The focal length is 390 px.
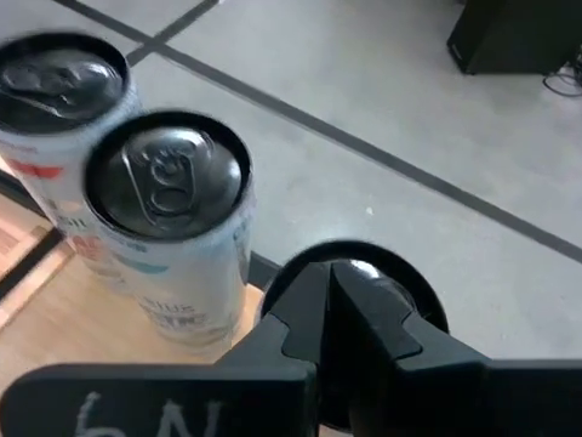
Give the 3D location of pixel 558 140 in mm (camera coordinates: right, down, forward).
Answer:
(1286, -376, 1853)

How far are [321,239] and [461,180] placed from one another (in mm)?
690

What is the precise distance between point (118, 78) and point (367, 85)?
6.180 feet

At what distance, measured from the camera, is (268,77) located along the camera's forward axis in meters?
1.832

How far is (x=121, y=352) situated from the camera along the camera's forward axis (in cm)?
24.5

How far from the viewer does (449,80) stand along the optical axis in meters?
1.982

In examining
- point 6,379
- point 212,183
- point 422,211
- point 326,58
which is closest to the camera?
point 212,183

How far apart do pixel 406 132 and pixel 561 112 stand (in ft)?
2.957

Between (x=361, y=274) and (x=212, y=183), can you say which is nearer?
(x=361, y=274)

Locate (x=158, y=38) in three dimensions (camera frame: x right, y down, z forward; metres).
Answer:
(-0.636, -0.864, 1.886)

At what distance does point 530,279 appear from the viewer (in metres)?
1.431

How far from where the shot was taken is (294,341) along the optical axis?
0.211 feet

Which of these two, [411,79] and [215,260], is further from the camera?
[411,79]

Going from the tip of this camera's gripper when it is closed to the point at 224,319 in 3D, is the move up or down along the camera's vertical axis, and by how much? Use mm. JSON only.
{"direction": "down", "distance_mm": 33}

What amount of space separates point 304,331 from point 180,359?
0.204 m

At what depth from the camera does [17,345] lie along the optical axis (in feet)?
0.785

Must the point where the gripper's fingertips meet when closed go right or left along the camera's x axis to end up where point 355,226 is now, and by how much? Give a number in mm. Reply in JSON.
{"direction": "right", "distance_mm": 230}

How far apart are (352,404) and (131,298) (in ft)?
0.699

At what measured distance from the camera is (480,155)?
5.694 ft

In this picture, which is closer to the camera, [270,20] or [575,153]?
[575,153]

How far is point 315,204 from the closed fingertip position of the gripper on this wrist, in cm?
139.5

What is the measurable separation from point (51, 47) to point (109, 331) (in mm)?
170

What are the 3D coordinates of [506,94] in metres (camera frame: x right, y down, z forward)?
(1.105, -0.638, 1.985)

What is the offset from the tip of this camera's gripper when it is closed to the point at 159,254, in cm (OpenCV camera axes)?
(-5.3, -0.7, 1.2)

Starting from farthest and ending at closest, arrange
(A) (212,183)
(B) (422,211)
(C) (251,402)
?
(B) (422,211) → (A) (212,183) → (C) (251,402)

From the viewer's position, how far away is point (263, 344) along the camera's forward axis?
6.3cm

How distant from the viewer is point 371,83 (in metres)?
1.899
